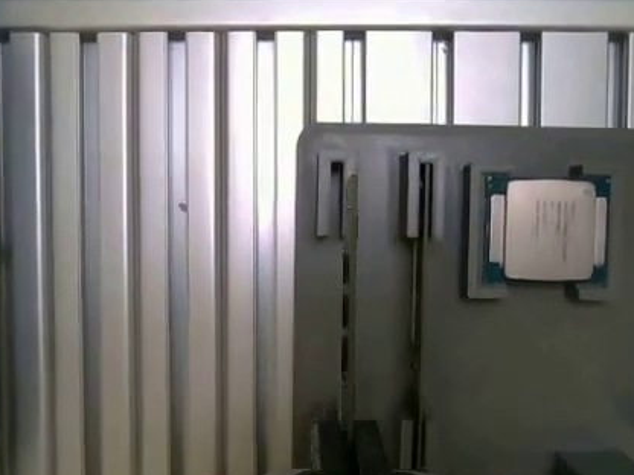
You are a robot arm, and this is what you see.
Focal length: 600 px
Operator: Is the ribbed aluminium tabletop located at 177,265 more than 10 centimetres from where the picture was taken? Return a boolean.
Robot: true
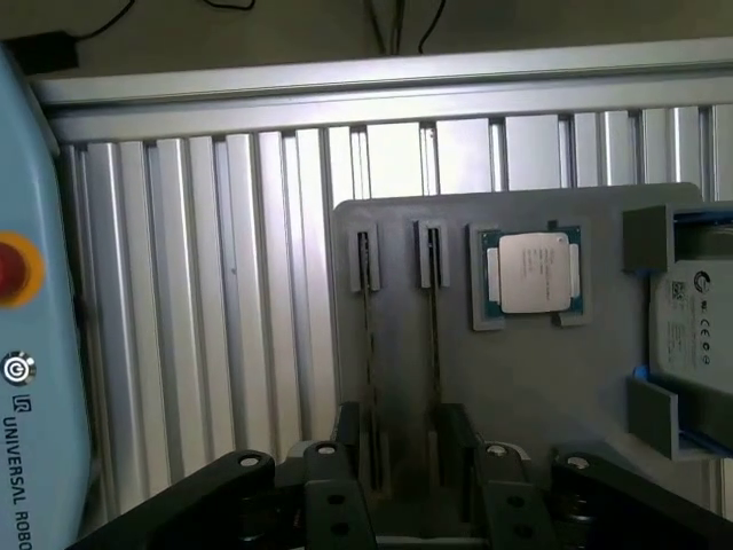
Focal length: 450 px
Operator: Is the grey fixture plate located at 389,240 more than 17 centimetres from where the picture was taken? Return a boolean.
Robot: true
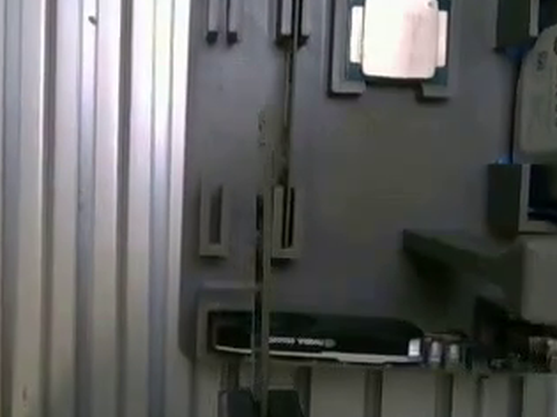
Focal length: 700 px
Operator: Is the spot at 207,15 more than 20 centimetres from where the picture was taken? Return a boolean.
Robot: true
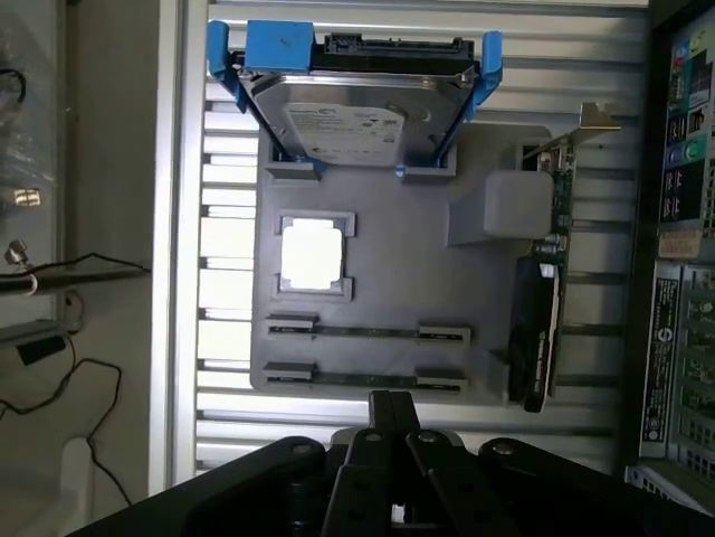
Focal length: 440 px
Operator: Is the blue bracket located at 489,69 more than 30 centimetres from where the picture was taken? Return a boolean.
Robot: false
